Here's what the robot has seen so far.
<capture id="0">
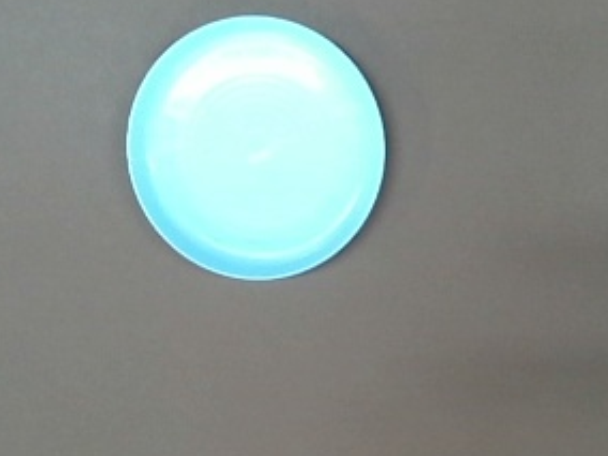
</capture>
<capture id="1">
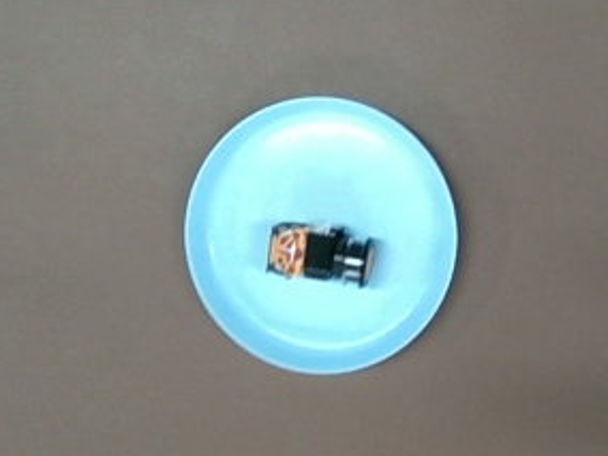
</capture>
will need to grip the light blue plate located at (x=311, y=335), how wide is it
7.4 in.
